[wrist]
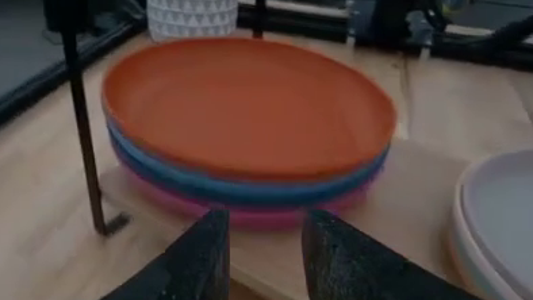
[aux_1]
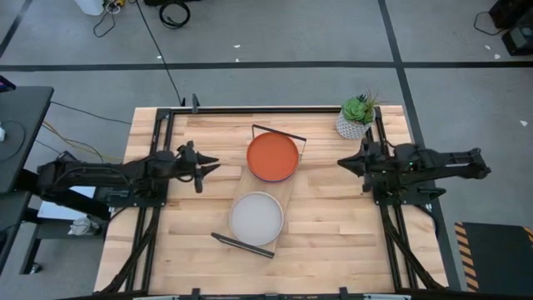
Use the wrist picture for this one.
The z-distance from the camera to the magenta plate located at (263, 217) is 24.3 centimeters.
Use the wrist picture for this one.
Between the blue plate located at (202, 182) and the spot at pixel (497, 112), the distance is 41.5 centimeters.
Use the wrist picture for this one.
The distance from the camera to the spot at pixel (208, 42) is 35.5 centimeters.
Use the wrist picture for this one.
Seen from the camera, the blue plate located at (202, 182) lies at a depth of 23.0 centimeters.
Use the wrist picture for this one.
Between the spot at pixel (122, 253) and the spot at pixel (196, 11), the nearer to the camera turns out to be the spot at pixel (122, 253).
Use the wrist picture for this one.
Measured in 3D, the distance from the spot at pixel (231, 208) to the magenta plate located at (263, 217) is 1.8 centimeters.
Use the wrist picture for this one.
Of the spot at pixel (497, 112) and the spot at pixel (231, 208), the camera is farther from the spot at pixel (497, 112).
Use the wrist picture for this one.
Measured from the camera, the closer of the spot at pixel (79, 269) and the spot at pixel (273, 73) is the spot at pixel (79, 269).
